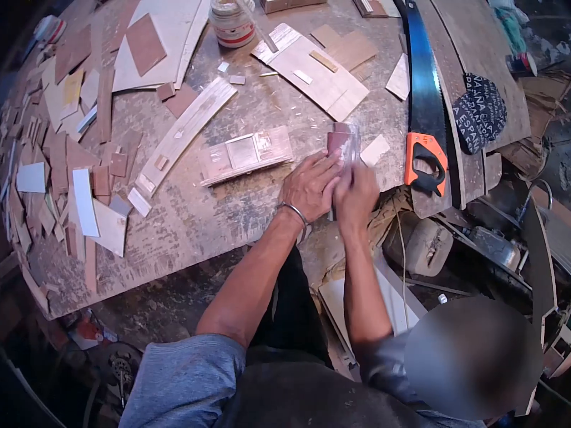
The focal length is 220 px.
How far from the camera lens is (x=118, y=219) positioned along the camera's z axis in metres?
0.384

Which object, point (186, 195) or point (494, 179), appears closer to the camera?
point (186, 195)

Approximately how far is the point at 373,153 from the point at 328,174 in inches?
4.88

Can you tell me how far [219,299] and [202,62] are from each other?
43.2 cm

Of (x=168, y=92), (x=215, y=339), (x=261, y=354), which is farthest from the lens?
(x=261, y=354)

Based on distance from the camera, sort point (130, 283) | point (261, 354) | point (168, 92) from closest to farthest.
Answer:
point (168, 92) → point (261, 354) → point (130, 283)

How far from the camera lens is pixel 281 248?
347 millimetres

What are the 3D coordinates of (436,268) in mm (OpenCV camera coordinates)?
(796, 290, 941)

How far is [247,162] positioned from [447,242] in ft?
3.545

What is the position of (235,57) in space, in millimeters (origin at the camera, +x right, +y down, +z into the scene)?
(-107, -314, 351)

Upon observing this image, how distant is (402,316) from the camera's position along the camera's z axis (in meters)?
0.856

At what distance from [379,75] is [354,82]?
0.084 m

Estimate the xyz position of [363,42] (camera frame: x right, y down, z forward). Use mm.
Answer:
(161, -387, 354)

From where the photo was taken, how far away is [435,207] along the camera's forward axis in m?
0.492

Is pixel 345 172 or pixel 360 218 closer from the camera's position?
pixel 360 218

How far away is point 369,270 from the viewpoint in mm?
350

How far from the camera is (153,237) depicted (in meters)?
0.423

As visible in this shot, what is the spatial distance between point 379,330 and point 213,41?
25.13 inches

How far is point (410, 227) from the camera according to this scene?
3.264 feet

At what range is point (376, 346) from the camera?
0.277 meters

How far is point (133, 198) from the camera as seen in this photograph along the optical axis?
39.1 cm

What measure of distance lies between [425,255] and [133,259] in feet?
3.893

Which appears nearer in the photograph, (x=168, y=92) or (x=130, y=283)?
(x=168, y=92)
